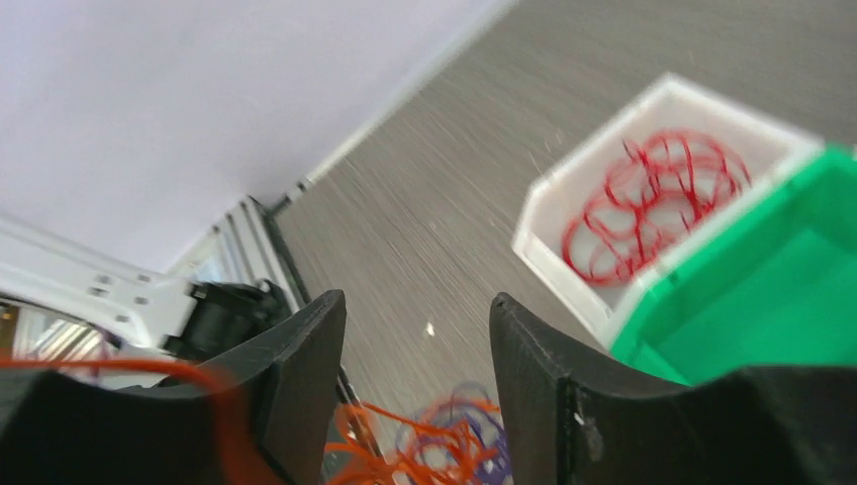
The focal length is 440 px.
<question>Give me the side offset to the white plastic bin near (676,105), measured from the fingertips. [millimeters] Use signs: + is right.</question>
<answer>+202</answer>
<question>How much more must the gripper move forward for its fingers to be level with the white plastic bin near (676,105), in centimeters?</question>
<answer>22.0</answer>
